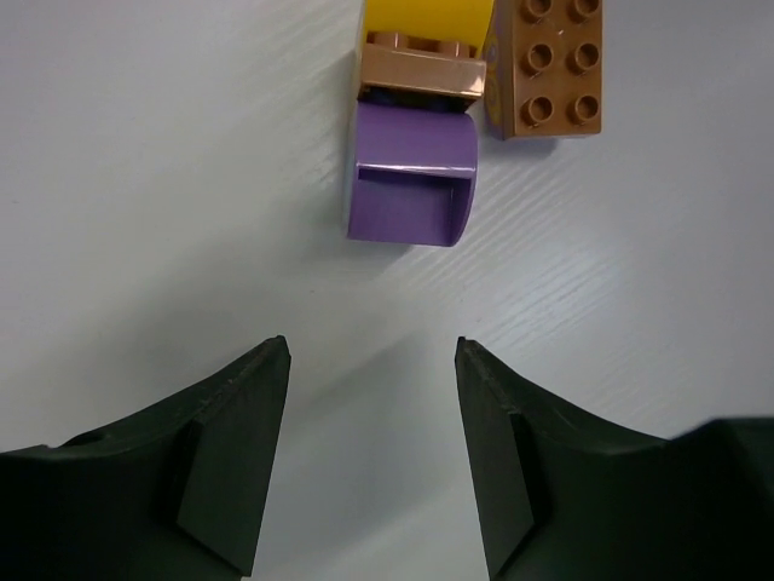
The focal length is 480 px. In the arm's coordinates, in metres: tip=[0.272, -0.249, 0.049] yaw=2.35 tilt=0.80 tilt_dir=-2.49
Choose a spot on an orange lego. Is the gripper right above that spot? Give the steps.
Orange lego: pixel (544, 42)
Where the gripper would land: (361, 331)
Offset right in the image ~ 0.055 m
Offset up in the image ~ 0.096 m
Image right, in the arm's axes = (cos(yaw), sin(yaw)) = (cos(2.35), sin(2.35)) = (-0.703, 0.711)
Image up, in the arm's axes = (-sin(yaw), cos(yaw)) = (-0.711, -0.703)
Move = offset right * image right + offset up * image up = 0.055 * (-0.703, 0.711) + 0.096 * (-0.711, -0.703) = (-0.107, -0.028) m
Goal = tip + move = (0.272, -0.249) + (-0.107, -0.028) = (0.165, -0.277) m
Length of the move = sqrt((-0.107)**2 + (-0.028)**2) = 0.111 m
Lined up (within 0.02 m)? 0.111 >= 0.02, so no
